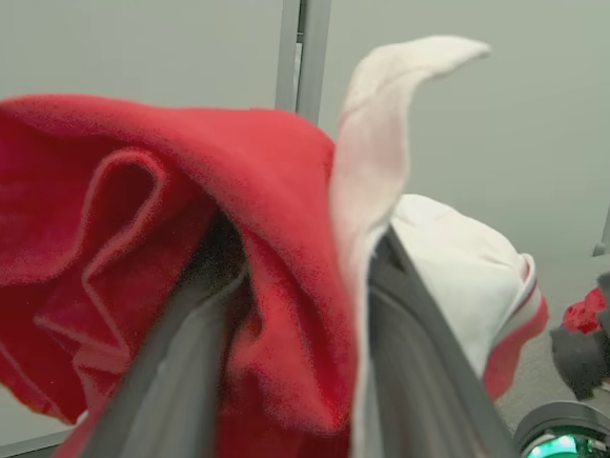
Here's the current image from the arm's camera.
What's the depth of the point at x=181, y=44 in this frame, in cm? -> About 68.2 centimetres from the camera.
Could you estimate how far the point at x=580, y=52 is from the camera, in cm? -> Roughly 113.9 centimetres.
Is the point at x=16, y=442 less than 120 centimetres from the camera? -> Yes.
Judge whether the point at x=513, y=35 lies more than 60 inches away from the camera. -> No.
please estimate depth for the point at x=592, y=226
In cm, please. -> Estimated at 137.9 centimetres.
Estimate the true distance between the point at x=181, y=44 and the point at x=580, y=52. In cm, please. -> My estimate is 92.2 centimetres.
